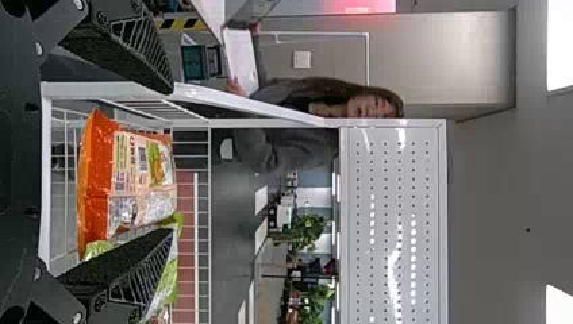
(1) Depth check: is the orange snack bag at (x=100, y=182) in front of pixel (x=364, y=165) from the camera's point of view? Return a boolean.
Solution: True
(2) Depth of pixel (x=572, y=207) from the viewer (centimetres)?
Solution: Around 162.5 cm.
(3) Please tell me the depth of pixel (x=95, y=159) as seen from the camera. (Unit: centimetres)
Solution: Around 33.5 cm.
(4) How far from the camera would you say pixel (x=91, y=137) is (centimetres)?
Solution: It's roughly 33.1 cm from the lens.
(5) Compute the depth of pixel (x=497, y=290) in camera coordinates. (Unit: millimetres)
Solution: It's 2196 mm away.
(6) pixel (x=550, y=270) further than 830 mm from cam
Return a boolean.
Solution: True
